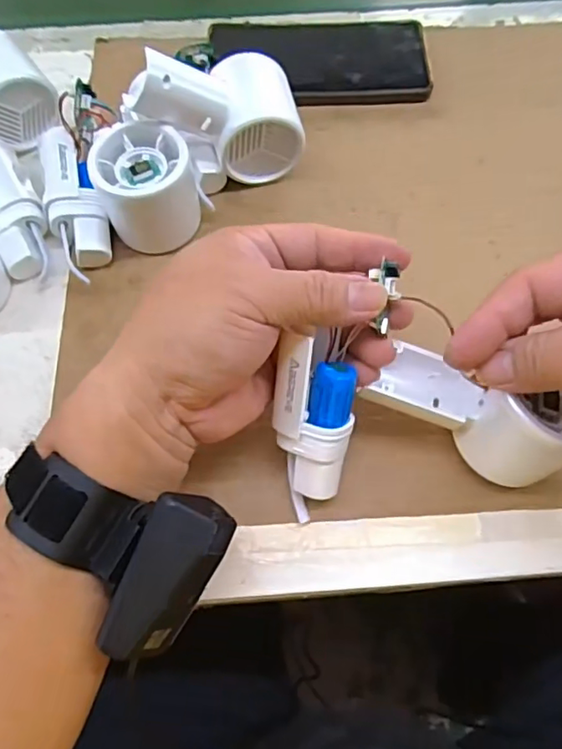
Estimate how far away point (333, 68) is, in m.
0.42
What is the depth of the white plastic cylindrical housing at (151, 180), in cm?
35.4
